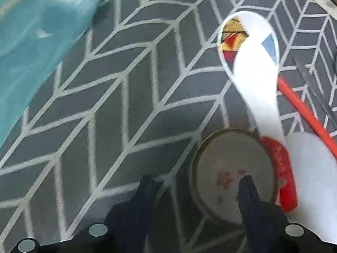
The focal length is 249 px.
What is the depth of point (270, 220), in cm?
8.4
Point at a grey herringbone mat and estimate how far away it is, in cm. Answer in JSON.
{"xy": [116, 88], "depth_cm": 13.6}
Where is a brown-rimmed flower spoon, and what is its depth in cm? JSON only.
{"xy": [225, 168], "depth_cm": 13.3}
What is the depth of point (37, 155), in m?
0.110
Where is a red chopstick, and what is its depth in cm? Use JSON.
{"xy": [326, 137], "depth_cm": 16.9}
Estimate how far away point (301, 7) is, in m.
0.225
